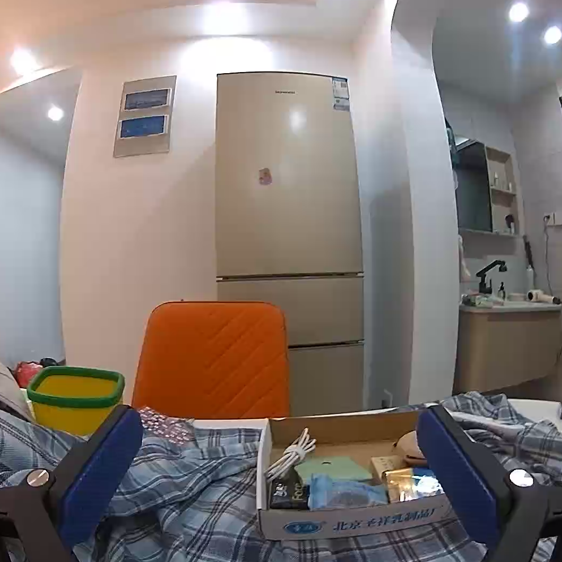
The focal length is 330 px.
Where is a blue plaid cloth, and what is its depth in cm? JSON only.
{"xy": [177, 556], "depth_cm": 19.6}
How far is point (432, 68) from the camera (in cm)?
118.1
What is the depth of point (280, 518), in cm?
23.7
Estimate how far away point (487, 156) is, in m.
1.683
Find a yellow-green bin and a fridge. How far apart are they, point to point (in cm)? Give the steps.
Yellow-green bin: pixel (72, 398), depth ~ 34.3 cm
Fridge: pixel (287, 211), depth ~ 111.9 cm
Gap in the image plane ~ 53.9 cm
Depth gap = 111.9 - 34.3 = 77.6 cm
Straight-line distance = sqrt(gap in the image plane**2 + depth gap**2) = sqrt(53.9**2 + 77.6**2) = 94.5 cm
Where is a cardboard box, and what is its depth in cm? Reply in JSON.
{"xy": [365, 435], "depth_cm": 41.8}
